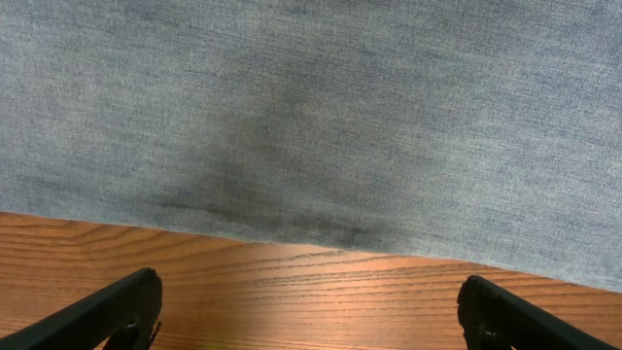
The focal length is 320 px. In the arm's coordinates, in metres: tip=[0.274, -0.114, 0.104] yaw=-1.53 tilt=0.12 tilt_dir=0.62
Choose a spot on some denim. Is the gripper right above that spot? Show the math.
Denim: pixel (396, 126)
Where the gripper would land: (323, 166)
Offset right in the image ~ 0.043 m
Offset up in the image ~ 0.027 m
Image right, in the arm's axes = (cos(yaw), sin(yaw)) = (cos(-1.53), sin(-1.53)) = (0.041, -0.999)
Image up, in the arm's axes = (-sin(yaw), cos(yaw)) = (0.999, 0.041)
Move = offset right * image right + offset up * image up = 0.043 * (0.041, -0.999) + 0.027 * (0.999, 0.041) = (0.029, -0.042) m
Goal = tip + move = (0.274, -0.114) + (0.029, -0.042) = (0.303, -0.156) m
Distance to move = sqrt(0.029**2 + (-0.042)**2) = 0.051 m
Lined up (within 0.02 m)? 0.051 >= 0.02, so no
